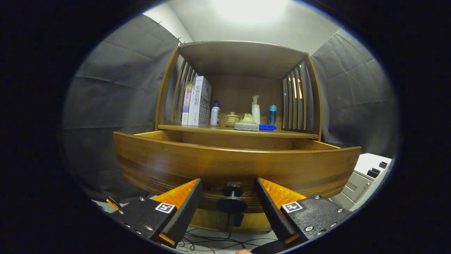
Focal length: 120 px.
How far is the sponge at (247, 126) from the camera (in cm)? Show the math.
Real span ≈ 7.6 cm
Edges: (233, 125), (259, 128)
Span in pixels = sqrt((259 - 233)^2 + (128 - 125)^2) = 26 px
Depth = focal length * real span / span in pixels = 120 * 7.6 / 26 = 35.1 cm
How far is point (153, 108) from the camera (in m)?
0.82
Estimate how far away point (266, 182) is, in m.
0.13
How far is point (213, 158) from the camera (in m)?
0.14
